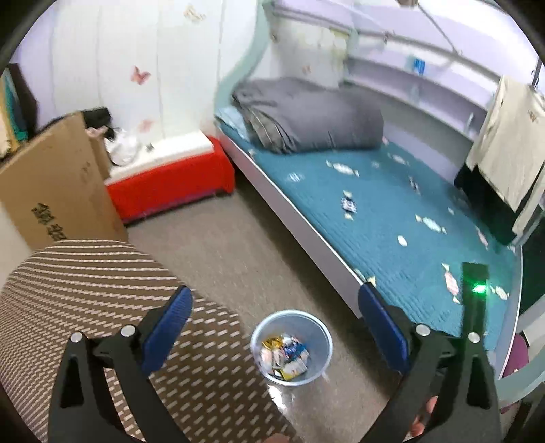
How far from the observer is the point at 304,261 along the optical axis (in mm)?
1093

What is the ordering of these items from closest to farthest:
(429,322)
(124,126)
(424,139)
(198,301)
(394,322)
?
(394,322), (198,301), (429,322), (124,126), (424,139)

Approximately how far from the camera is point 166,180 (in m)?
1.081

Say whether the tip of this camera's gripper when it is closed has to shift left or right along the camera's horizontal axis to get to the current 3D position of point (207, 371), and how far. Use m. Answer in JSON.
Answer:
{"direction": "left", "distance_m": 0.057}

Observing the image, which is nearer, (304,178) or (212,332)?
(212,332)

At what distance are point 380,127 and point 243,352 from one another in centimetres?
142.7

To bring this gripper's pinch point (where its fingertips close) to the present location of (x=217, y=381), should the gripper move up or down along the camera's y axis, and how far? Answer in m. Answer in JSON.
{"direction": "down", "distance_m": 0.096}

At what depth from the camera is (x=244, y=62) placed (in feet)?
3.574

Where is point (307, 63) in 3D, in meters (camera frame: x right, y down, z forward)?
(0.267, -1.305, 1.282)

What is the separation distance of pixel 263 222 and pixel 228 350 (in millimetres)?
1125

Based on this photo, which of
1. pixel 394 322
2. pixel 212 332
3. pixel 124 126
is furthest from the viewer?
pixel 124 126

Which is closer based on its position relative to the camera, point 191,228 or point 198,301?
point 198,301

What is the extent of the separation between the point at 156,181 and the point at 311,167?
85.7 centimetres

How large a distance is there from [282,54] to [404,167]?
118.1 cm

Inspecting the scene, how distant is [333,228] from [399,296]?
1.014ft

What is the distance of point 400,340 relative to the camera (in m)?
0.064

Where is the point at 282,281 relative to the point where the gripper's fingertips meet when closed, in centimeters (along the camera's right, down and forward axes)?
(4.1, 23.1, 87.4)

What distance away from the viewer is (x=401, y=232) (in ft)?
2.242

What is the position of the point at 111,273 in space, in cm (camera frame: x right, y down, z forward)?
(-19.7, 5.6, 19.3)

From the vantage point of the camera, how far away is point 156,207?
115.6 centimetres

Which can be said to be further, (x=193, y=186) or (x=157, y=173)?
(x=193, y=186)

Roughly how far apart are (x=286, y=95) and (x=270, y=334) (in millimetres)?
1195

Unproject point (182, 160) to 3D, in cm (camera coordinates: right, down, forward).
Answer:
(-53.3, -38.5, 108.3)

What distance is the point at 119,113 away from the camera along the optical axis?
2.972ft

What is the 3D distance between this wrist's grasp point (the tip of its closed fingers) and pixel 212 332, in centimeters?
9.2

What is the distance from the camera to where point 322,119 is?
960 millimetres

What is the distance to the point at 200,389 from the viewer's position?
0.129 meters
